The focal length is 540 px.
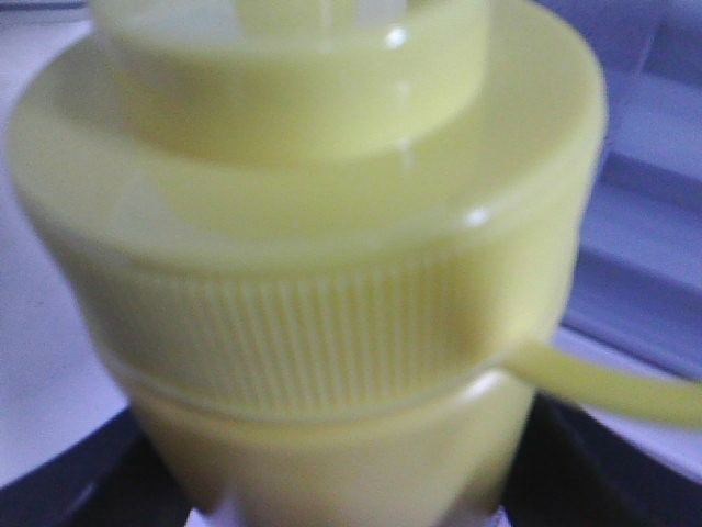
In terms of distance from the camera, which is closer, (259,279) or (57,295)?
(259,279)

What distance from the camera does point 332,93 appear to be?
0.441ft

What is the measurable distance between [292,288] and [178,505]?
0.05 metres

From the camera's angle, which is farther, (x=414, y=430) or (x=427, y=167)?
(x=427, y=167)

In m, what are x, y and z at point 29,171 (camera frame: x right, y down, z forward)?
(-0.069, -0.017, 0.118)

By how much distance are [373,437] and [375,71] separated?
0.382 ft

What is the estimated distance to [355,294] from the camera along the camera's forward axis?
2.42 inches

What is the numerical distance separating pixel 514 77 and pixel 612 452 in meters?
0.22

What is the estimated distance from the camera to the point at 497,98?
0.24m

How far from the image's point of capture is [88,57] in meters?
0.14

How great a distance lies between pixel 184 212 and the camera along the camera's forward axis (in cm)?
8.8

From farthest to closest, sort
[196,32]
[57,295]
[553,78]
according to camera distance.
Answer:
1. [553,78]
2. [57,295]
3. [196,32]

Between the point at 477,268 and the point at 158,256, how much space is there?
0.212 feet

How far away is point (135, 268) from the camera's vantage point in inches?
2.79

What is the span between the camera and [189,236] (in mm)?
77

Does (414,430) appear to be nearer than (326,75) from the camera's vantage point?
Yes

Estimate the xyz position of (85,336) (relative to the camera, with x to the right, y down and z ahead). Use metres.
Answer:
(-0.125, 0.041, 0.259)

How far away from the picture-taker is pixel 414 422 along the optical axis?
78mm

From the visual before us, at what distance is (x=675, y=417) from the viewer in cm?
13.1

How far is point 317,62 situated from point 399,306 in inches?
3.68

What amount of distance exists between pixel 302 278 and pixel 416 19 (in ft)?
0.52

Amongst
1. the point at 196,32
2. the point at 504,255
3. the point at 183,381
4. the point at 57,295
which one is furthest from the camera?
the point at 57,295

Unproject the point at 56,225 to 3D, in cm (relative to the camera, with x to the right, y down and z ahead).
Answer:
(-5.4, -0.5, 10.2)
